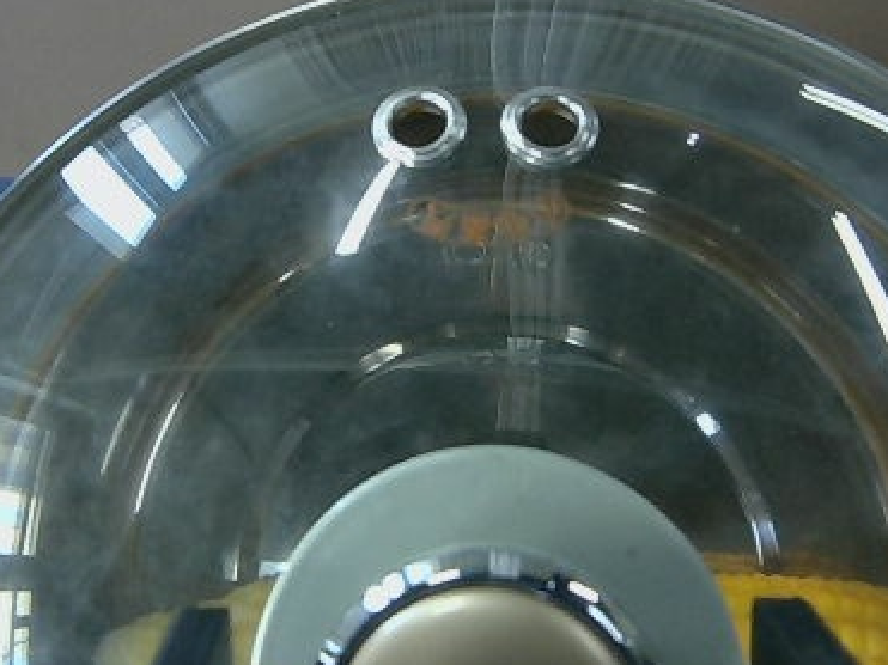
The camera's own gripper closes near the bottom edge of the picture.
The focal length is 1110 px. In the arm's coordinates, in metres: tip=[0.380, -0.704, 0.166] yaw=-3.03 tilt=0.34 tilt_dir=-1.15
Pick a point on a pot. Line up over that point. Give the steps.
Pot: pixel (175, 357)
Where the gripper would land: (486, 647)
Error right in the image ≈ -0.054 m
Error up in the image ≈ 0.046 m
Image right, in the arm's axes = (cos(yaw), sin(yaw)) = (cos(-3.03), sin(-3.03)) = (-0.994, -0.111)
Image up, in the arm's axes = (-sin(yaw), cos(yaw)) = (0.111, -0.994)
Move = error right × image right + error up × image up = -0.054 × (-0.994, -0.111) + 0.046 × (0.111, -0.994) = (0.059, -0.040) m
Target = tip + move = (0.380, -0.704) + (0.059, -0.040) = (0.439, -0.744) m
Length of the move = √(0.059² + (-0.040)²) = 0.071 m
Lined up before moving (within 0.02 m)? 0.071 ≥ 0.02, so no
